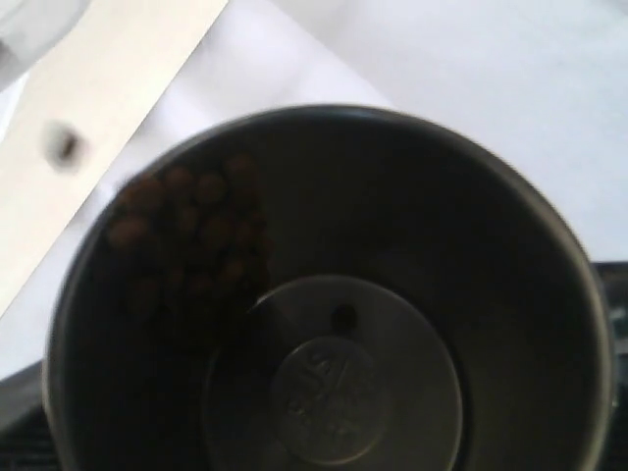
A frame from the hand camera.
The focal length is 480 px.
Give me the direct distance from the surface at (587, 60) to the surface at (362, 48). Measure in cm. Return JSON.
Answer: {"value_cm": 22.5}
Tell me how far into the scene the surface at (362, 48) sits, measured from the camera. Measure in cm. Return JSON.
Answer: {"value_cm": 52.2}
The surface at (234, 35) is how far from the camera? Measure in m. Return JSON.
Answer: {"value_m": 0.542}
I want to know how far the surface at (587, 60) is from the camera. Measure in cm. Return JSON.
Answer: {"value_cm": 48.9}
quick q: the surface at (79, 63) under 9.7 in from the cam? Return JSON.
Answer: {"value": false}
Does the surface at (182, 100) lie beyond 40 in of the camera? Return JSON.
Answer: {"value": false}
